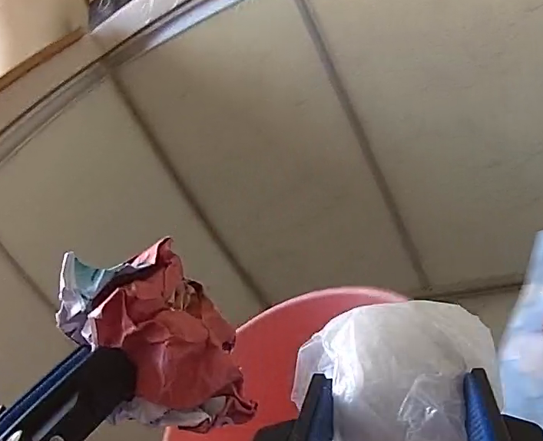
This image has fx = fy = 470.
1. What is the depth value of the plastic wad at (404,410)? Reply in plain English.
I'd say 10.2 centimeters.
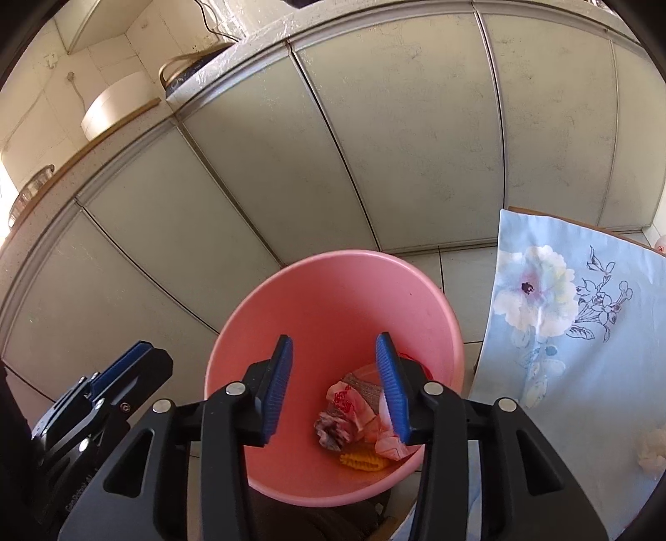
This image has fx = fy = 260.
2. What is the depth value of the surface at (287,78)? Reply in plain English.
I'd say 43.0 centimeters.
